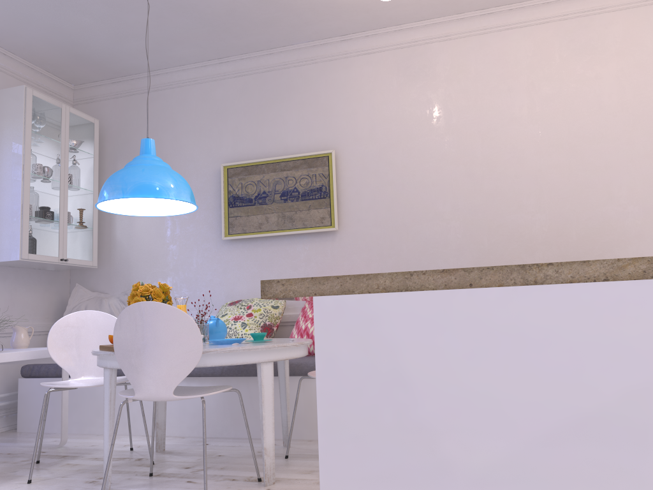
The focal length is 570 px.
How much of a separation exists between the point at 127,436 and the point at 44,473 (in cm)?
88

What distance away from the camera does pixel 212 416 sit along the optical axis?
369 cm

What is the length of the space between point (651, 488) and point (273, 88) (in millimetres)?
4123

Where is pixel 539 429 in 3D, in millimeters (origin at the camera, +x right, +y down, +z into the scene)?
(431, 373, 1144)

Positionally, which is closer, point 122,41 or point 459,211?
point 459,211

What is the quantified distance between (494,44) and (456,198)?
1167mm

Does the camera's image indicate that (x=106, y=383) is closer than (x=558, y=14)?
Yes

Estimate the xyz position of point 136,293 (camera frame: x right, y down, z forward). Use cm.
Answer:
(-97, 25, 290)

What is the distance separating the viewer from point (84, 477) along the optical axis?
2825 mm

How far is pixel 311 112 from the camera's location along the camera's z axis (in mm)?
4532

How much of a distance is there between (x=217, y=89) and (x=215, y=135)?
40 cm

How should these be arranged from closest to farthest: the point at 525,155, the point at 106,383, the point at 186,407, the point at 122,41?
the point at 106,383 < the point at 186,407 < the point at 525,155 < the point at 122,41

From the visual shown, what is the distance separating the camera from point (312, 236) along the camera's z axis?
4.42m

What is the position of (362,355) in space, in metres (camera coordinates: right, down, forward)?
(0.08, 0.25, 1.27)

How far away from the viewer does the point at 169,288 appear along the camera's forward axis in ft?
9.72

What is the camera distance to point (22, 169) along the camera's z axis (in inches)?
163

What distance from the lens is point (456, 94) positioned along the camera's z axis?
4.20 meters

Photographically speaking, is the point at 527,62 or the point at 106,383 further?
the point at 527,62

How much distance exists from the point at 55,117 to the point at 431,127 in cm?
294

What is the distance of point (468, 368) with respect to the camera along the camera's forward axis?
47.1 inches

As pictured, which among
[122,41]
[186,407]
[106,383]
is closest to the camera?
[106,383]

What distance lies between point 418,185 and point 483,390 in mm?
3141

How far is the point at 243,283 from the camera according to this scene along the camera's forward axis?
454 cm
